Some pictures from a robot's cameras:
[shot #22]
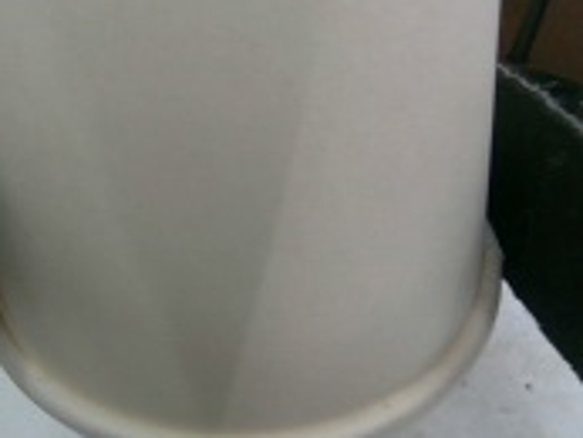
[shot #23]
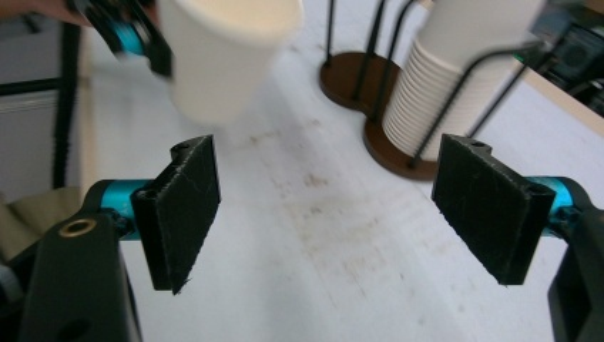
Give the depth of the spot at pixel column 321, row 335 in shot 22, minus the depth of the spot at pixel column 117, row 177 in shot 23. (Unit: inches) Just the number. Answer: -7.2
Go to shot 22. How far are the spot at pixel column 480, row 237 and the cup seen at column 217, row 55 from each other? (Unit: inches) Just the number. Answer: 1.9
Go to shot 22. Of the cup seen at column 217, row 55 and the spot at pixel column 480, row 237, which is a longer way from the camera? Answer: spot at pixel column 480, row 237
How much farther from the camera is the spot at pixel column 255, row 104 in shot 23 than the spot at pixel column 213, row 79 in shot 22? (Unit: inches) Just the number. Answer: 10.6
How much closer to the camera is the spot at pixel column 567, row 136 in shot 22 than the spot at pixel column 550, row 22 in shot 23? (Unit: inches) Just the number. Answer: 63.2
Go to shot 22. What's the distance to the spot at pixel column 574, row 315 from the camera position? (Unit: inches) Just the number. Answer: 3.8
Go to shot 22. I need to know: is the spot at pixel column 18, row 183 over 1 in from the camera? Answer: Yes
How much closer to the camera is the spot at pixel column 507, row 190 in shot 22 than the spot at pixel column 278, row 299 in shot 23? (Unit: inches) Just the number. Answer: 4.1
